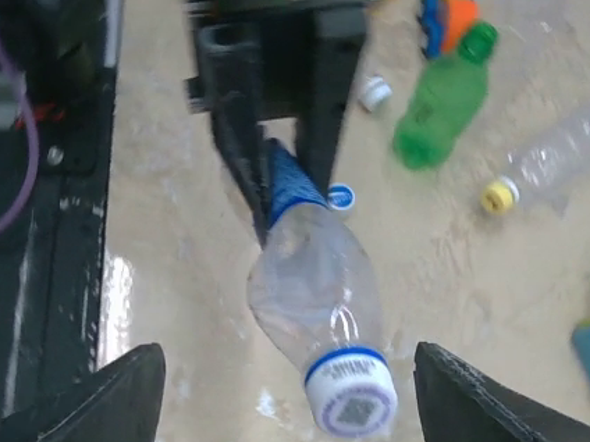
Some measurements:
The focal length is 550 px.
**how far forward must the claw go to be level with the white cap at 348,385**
0.8 centimeters

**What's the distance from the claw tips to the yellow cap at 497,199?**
42.2 centimeters

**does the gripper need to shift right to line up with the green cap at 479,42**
yes

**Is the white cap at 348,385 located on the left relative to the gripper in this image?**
no

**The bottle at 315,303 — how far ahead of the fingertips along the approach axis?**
4.9 centimeters

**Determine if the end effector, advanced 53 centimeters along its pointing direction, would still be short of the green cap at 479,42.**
no

